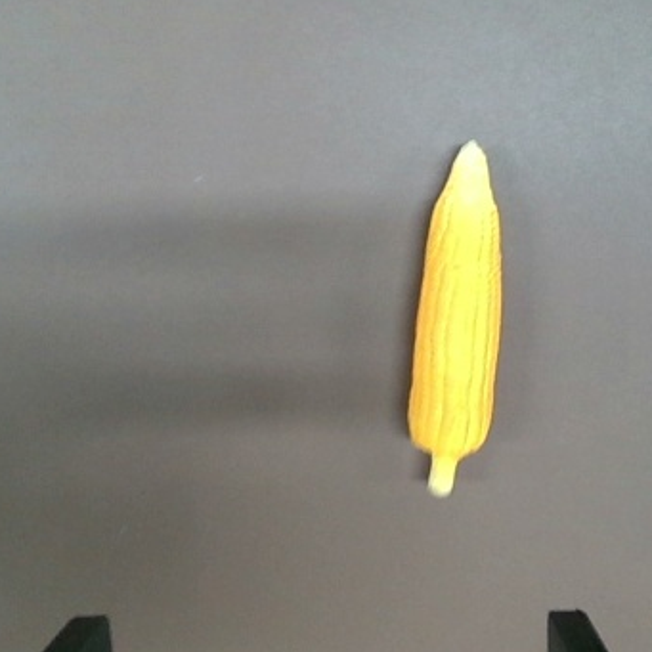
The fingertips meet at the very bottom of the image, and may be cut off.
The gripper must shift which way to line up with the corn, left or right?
Right.

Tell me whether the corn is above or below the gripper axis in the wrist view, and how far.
0.063 metres up.

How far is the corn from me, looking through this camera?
0.414 metres.

